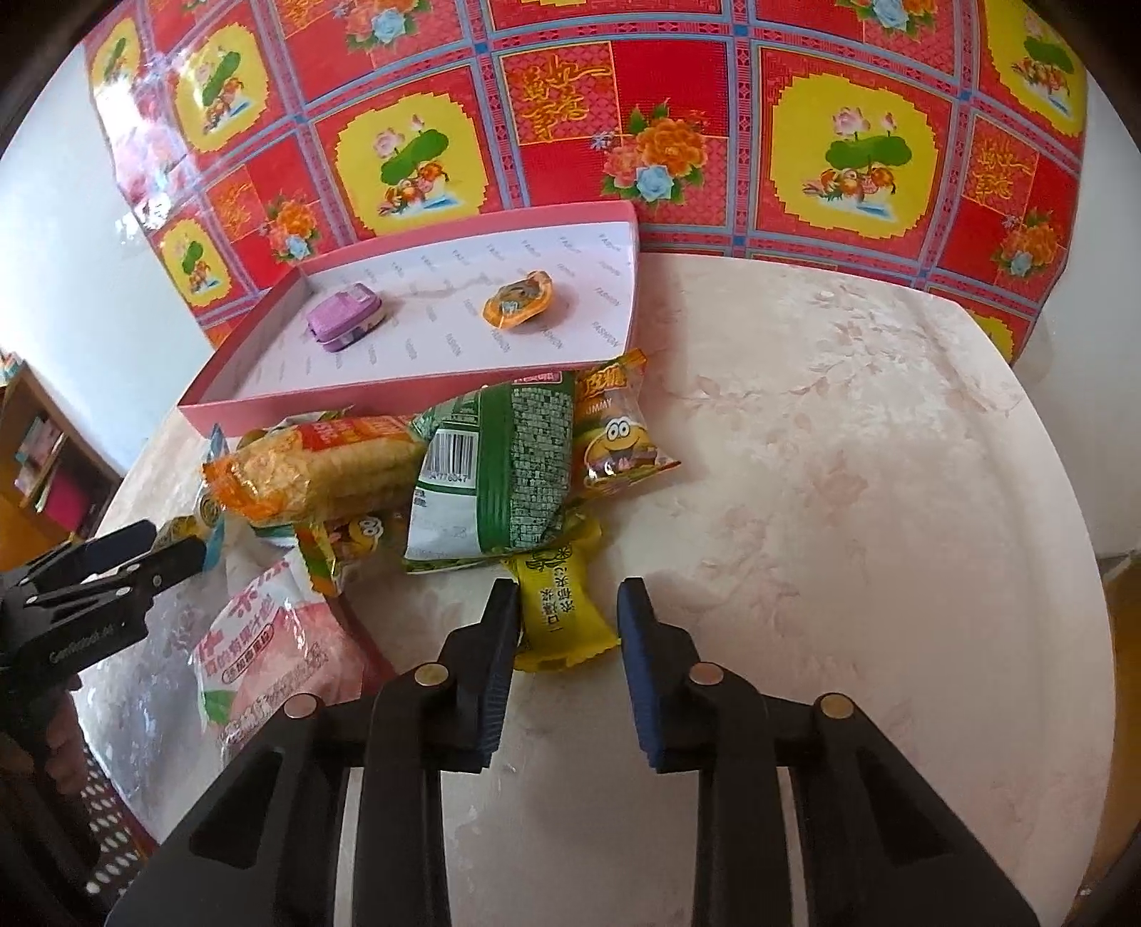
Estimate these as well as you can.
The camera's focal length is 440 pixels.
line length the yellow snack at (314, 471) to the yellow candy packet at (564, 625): 3.2 in
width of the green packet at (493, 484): 1.6 in
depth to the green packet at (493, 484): 4.2 in
